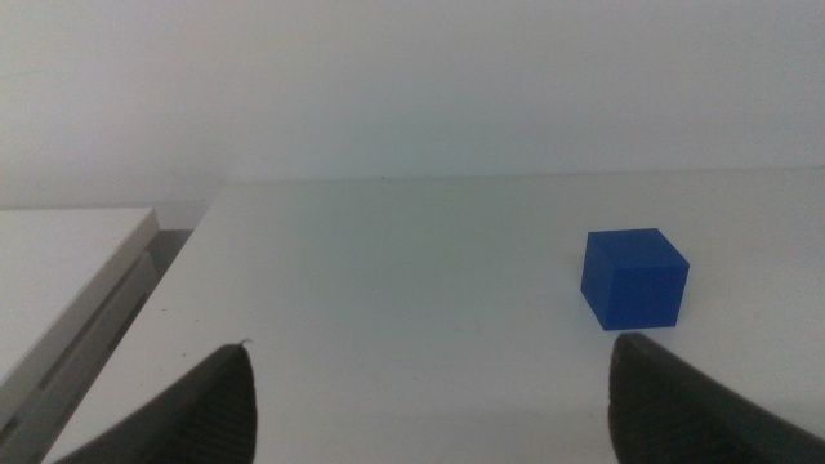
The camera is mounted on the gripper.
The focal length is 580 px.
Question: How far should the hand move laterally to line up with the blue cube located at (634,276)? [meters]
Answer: Right 0.141 meters.

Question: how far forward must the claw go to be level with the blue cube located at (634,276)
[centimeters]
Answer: About 24.4 centimeters.

